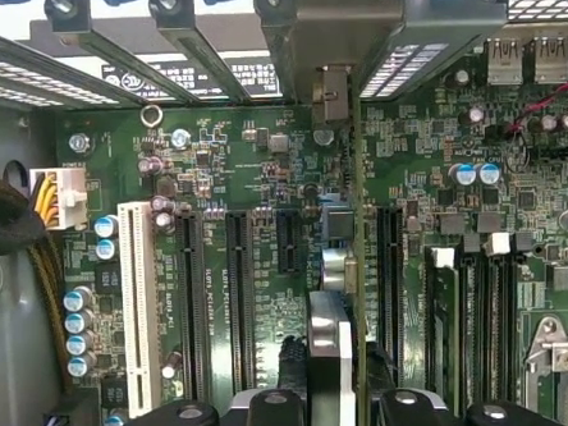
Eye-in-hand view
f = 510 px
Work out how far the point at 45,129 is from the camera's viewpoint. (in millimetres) 207 millimetres
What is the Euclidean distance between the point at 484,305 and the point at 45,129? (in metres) 0.193 metres
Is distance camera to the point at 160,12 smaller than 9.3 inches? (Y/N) Y
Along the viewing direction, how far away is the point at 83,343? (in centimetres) 21.0 centimetres
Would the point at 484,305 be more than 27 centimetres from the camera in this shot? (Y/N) N
